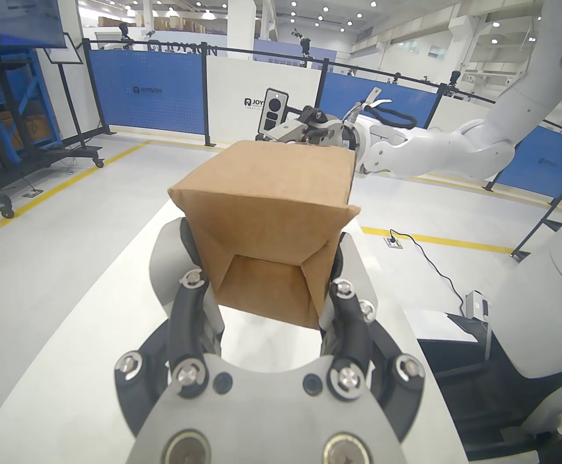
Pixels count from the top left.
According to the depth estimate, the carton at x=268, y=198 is 8.3 cm from the camera.
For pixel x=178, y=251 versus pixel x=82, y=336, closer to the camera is pixel x=178, y=251.
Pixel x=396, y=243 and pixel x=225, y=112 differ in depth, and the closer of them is pixel x=396, y=243.
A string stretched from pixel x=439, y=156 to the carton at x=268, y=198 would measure 40.4 cm.
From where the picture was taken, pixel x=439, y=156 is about 33.9 cm away.
